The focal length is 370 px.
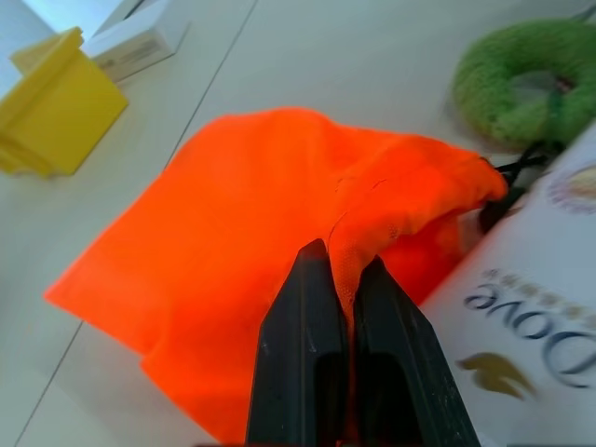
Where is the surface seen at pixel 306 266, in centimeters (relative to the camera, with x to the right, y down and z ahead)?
(0.2, 0.9, 7.5)

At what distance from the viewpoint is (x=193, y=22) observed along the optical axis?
0.458 metres

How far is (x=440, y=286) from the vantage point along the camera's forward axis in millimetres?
105

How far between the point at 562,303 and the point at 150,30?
0.450 meters

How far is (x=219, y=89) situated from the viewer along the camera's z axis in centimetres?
31.4

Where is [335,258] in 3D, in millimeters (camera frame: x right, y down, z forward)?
(7, 7, 74)

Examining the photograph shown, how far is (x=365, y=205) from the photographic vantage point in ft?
0.274

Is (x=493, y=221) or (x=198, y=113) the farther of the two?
(x=198, y=113)

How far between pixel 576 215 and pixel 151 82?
16.63 inches

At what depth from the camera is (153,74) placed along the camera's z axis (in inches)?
16.48

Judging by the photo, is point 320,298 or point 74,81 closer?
point 320,298

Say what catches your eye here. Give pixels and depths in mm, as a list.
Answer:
- little (372, 214): 79 mm

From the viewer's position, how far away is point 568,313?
0.085 meters

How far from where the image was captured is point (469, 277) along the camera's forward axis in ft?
0.334

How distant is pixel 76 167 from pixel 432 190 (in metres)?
0.382

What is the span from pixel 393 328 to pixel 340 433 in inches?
0.86

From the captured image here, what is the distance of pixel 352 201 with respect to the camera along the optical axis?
0.086m

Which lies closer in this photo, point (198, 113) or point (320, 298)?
point (320, 298)
